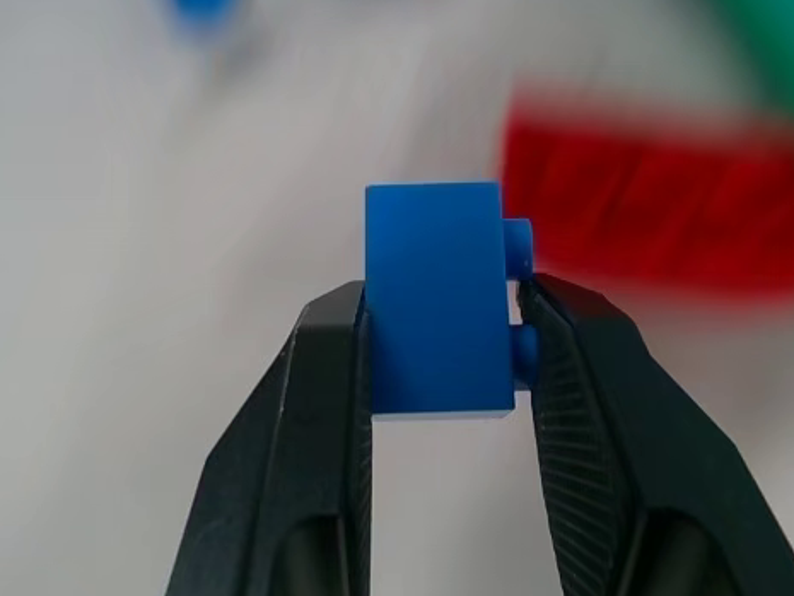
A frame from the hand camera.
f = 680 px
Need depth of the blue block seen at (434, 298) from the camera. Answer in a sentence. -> Measured from the camera, the blue block seen at (434, 298) is 9.0 centimeters away.
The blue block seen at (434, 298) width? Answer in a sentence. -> Side to side, the width of the blue block seen at (434, 298) is about 1.9 centimeters.
